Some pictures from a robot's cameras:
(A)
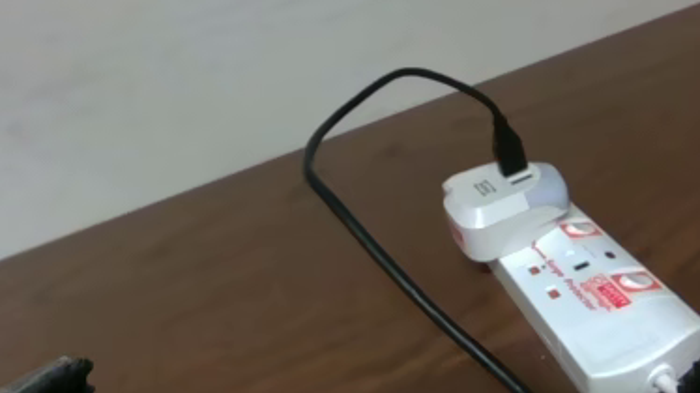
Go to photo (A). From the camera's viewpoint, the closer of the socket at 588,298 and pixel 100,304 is the socket at 588,298.
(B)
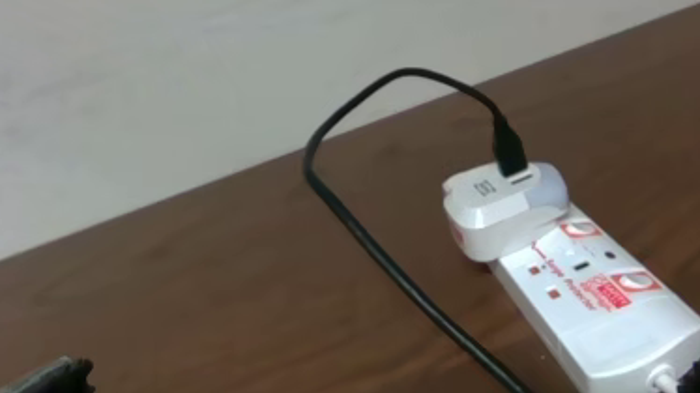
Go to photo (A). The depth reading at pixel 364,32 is 23 in.
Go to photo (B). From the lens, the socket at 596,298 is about 12 in away.
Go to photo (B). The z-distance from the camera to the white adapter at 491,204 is 13 in.
